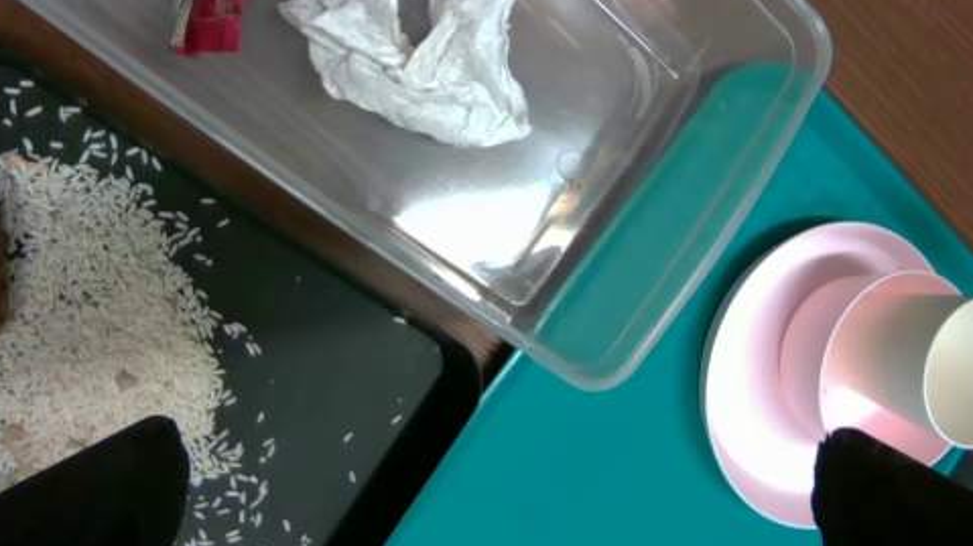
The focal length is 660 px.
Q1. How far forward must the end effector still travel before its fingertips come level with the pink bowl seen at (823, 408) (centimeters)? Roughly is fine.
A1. 21 cm

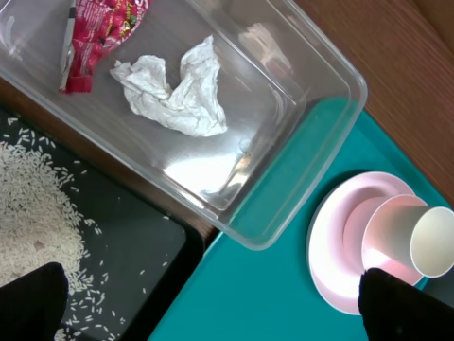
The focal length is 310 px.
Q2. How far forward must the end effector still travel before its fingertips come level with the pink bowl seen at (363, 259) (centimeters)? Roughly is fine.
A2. 21 cm

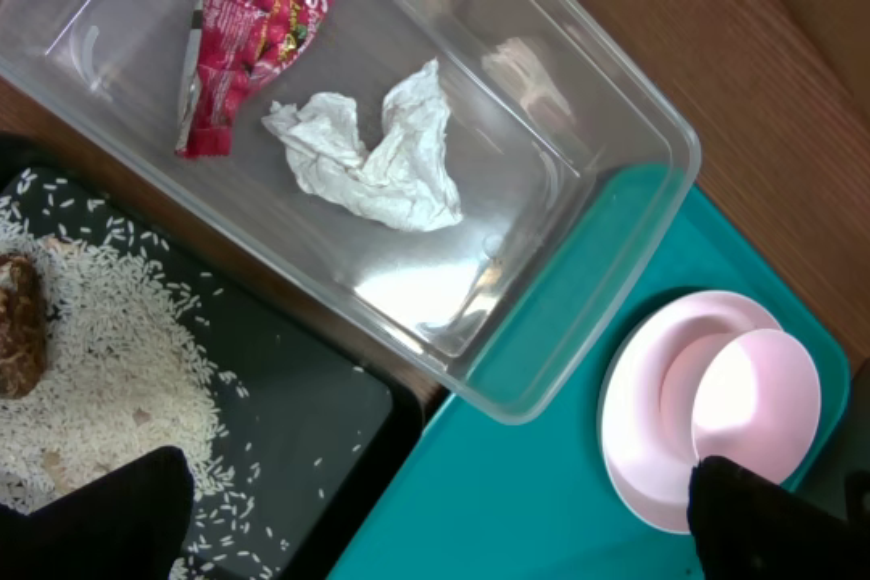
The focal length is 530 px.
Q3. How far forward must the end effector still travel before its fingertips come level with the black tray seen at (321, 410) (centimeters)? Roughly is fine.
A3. 19 cm

